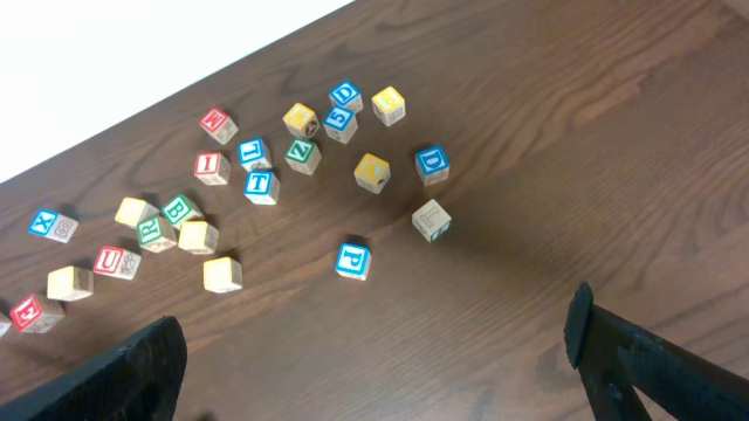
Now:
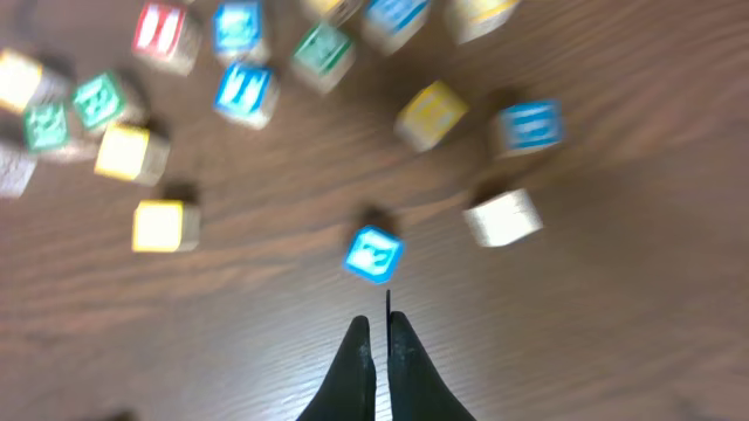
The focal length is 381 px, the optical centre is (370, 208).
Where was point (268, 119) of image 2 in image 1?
[276, 199]
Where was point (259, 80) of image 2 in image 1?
[266, 176]
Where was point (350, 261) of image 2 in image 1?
[337, 265]
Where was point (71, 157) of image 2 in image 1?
[163, 245]
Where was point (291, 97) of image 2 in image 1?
[288, 184]
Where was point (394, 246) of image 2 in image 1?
[363, 250]
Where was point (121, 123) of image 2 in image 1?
[190, 219]
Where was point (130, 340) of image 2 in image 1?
[205, 361]
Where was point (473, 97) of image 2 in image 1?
[400, 156]
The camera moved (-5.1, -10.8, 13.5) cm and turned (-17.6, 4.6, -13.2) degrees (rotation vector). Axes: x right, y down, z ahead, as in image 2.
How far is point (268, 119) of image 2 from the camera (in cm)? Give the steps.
Match in image 1: (276, 199)
Lens distortion: small
Without the rotation = (276, 199) rotated by (17.6, -4.6, 13.2) degrees = (255, 49)
Shift in y = 49 - 119 = -70 px
Pixels from centre = 49 - 208 = -159 px
Depth = (focal length * move down - pixels from centre * move ahead) / shift = (381 * (-10.8) - (-159) * 13.5) / (-70) = (-4114.8 - (-2146.5)) / (-70) = -1968.3 / (-70) = 28.1 cm
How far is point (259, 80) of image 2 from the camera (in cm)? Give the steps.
Match in image 1: (266, 176)
Lens distortion: small
Without the rotation = (266, 176) rotated by (17.6, -4.6, 13.2) degrees = (247, 19)
Shift in y = 19 - 80 = -61 px
Pixels from centre = 19 - 208 = -189 px
Depth = (focal length * move down - pixels from centre * move ahead) / shift = (381 * (-10.8) - (-189) * 13.5) / (-61) = (-4114.8 - (-2551.5)) / (-61) = -1563.3 / (-61) = 25.6 cm
